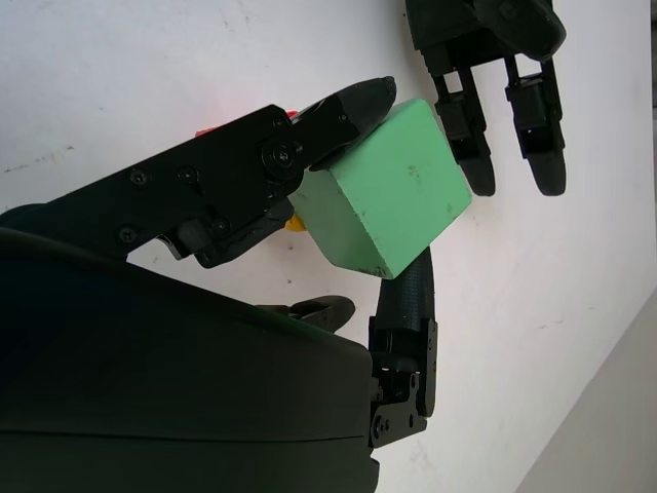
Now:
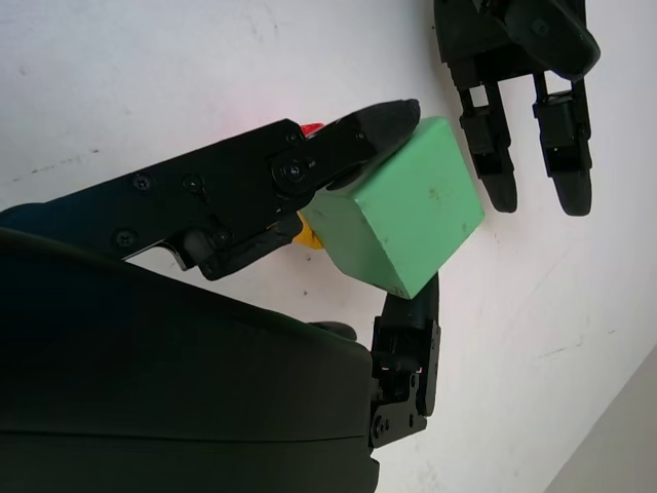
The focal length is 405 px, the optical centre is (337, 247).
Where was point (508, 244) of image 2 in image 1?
[487, 227]
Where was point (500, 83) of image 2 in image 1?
[473, 68]
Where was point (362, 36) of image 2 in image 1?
[335, 26]
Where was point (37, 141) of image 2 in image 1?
[12, 140]
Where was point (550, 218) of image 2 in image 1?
[527, 200]
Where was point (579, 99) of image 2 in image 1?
[549, 80]
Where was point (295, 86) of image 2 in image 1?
[270, 78]
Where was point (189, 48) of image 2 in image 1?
[162, 43]
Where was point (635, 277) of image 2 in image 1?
[611, 255]
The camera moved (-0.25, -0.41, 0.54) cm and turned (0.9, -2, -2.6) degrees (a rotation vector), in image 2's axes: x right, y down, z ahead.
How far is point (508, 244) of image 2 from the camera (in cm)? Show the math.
Same point in image 1: (487, 227)
Lens distortion: small
With the camera's turn undone = (487, 227) rotated by (-0.9, 2, 2.6) degrees = (504, 240)
Disparity in x = 504 - 508 = -4 px, too small to triangulate
Depth ≈ 41.8 cm
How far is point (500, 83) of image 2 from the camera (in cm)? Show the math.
Same point in image 1: (473, 68)
Lens distortion: small
With the camera's turn undone = (473, 68) rotated by (-0.9, 2, 2.6) degrees = (496, 80)
Disparity in x = 496 - 500 = -4 px, too small to triangulate
Depth ≈ 36.8 cm
